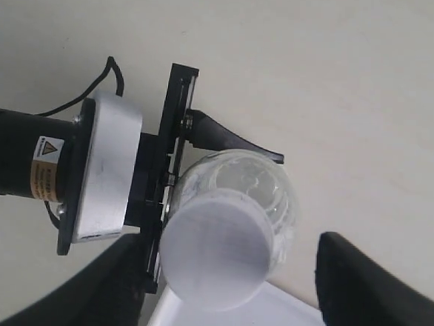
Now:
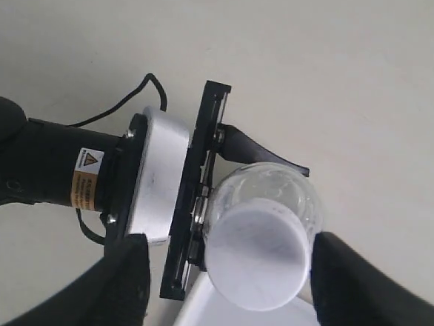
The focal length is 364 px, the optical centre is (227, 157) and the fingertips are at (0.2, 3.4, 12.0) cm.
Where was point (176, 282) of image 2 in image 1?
[148, 275]
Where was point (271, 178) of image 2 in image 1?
[240, 166]
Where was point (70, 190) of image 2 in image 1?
[29, 180]
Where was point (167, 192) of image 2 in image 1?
[120, 180]
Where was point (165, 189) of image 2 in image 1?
[117, 177]
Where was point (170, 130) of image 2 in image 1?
[121, 114]
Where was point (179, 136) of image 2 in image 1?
[132, 121]
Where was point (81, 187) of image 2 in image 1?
[41, 177]
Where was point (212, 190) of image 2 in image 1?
[178, 179]
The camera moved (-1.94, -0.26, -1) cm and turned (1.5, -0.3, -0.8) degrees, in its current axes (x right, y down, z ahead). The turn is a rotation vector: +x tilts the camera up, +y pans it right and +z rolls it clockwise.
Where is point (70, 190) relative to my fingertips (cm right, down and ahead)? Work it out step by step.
In image 1: (29, 180)
Lens distortion: small
Corrected for the turn = (29, 180) rotated by (-1.5, 0.3, 0.8) degrees = (31, 187)
Disparity in x = 31 − 70 = -39 px
Pixels from centre = 31 − 227 = -196 px
Depth = (focal length × move right − pixels from centre × move ahead) / disparity = (364 × (-1.94) − (-196) × (-1)) / (-39) = (-706.16 − 196) / (-39) = -902.16 / (-39) = 23.1 cm
Right of the camera = (x − centre x) × depth / focal length = (70 − 227) × 23.1 / 364 = -10.0 cm
Down from the camera = (y − centre y) × depth / focal length = (190 − 157) × 23.1 / 364 = 2.1 cm
From the fingertips = (right, down, depth) − fingertips = (-10.0, 2.1, 23.1) − (0.2, 3.4, 12.0) = (-10.2, -1.3, 11.1) cm
Between the fingers? no
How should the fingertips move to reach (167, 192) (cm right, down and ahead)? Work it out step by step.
In image 1: (120, 180)
Lens distortion: small
Corrected for the turn = (120, 180) rotated by (-1.5, 0.3, 0.8) degrees = (121, 188)
Disparity in x = 121 − 167 = -46 px
Pixels from centre = 121 − 227 = -106 px
Depth = (focal length × move right − pixels from centre × move ahead) / disparity = (364 × (-1.94) − (-106) × (-1)) / (-46) = (-706.16 − 106) / (-46) = -812.16 / (-46) = 17.7 cm
Right of the camera = (x − centre x) × depth / focal length = (167 − 227) × 17.7 / 364 = -2.9 cm
Down from the camera = (y − centre y) × depth / focal length = (192 − 157) × 17.7 / 364 = 1.7 cm
From the fingertips = (right, down, depth) − fingertips = (-2.9, 1.7, 17.7) − (0.2, 3.4, 12.0) = (-3.1, -1.7, 5.7) cm
Between the fingers? no
